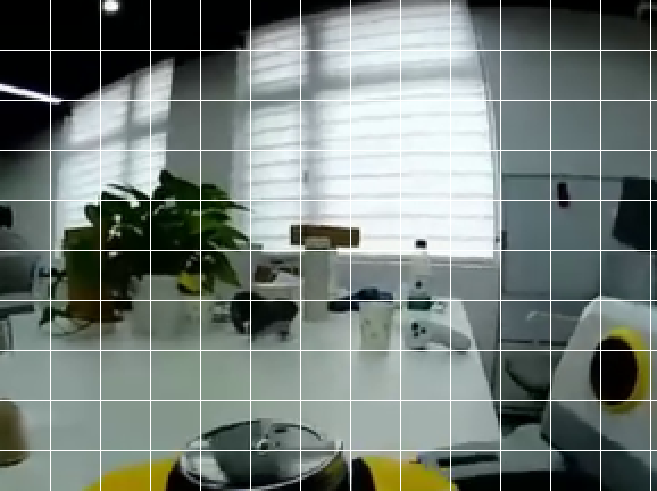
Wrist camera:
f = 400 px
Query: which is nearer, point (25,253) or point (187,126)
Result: point (25,253)
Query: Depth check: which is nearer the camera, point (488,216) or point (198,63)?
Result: point (488,216)
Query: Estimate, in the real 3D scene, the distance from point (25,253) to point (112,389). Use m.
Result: approximately 2.15 m
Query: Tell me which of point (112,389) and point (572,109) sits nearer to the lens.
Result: point (112,389)
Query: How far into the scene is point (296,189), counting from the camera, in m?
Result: approximately 2.45 m
